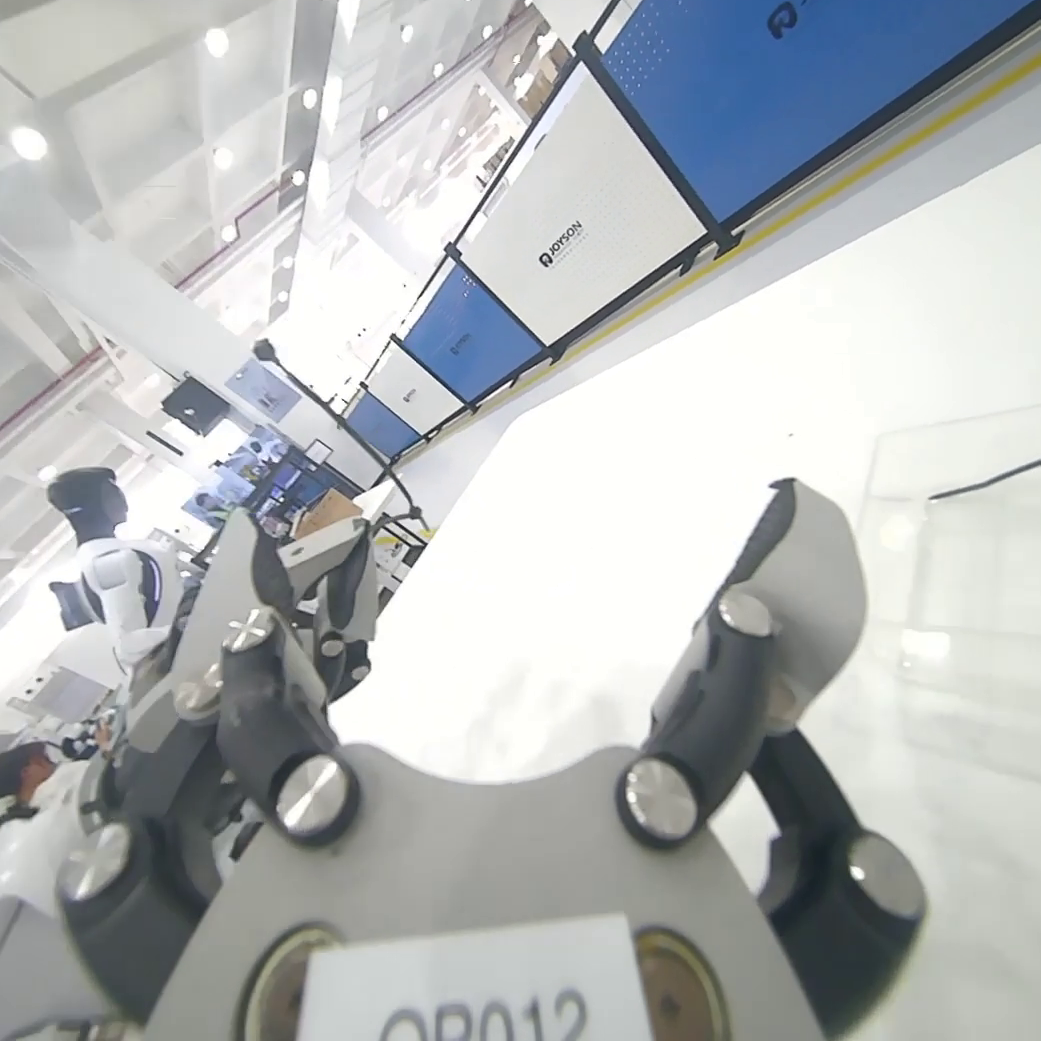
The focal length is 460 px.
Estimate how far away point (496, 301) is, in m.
3.102
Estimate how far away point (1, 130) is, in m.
3.148
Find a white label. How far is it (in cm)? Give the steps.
Position in the image: (564, 980)
Edge pixels: (306, 978), (638, 978)
Size in the image = 638 - 306 = 332 px
Physical size ≈ 3.2 cm
Distance = focal length * physical size / size in the image = 460 * 3.2 / 332 = 4.4 cm
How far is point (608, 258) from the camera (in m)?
2.521
